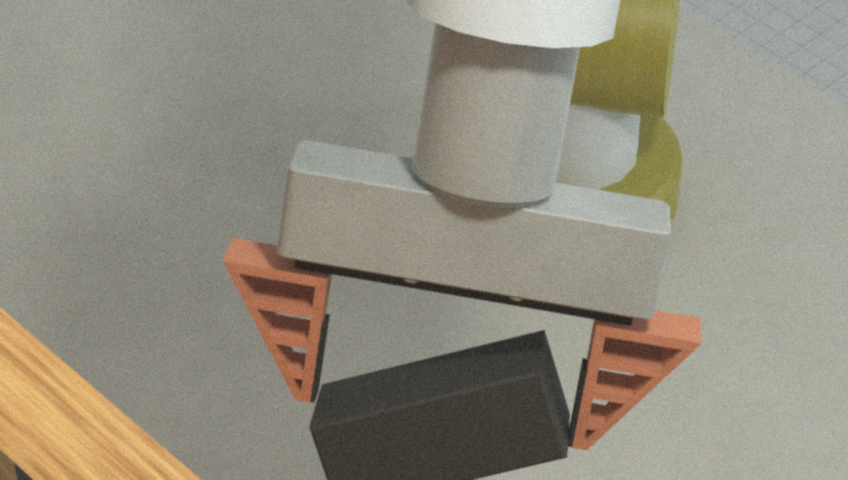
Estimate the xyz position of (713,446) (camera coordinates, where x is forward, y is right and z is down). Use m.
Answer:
(1.194, 0.140, 0.100)

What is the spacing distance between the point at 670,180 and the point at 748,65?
0.15 metres

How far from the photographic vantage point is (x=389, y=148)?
134.9 centimetres

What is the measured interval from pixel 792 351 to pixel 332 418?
1.603 ft

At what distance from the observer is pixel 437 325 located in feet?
4.11

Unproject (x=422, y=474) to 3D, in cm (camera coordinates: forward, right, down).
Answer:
(80.0, 0.0, 7.6)

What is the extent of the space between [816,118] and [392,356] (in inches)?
11.50

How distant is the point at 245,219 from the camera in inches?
51.58

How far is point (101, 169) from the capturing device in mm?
1339

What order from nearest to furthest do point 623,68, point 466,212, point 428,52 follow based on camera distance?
1. point 466,212
2. point 623,68
3. point 428,52

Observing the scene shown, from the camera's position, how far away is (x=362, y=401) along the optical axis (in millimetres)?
806

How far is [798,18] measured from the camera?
2.80 m

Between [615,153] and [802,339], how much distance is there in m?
0.13

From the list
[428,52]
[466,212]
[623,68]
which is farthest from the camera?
[428,52]

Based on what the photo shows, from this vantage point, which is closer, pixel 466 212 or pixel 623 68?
pixel 466 212

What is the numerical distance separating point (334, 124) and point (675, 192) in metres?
0.20

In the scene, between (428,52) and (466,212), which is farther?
(428,52)

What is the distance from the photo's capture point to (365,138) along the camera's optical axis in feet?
4.45

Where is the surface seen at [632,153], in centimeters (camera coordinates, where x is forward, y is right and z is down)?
(127.7, 10.8, -4.5)

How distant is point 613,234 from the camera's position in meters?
0.77

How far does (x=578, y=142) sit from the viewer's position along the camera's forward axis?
1249 mm

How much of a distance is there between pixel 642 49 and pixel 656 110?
0.04m
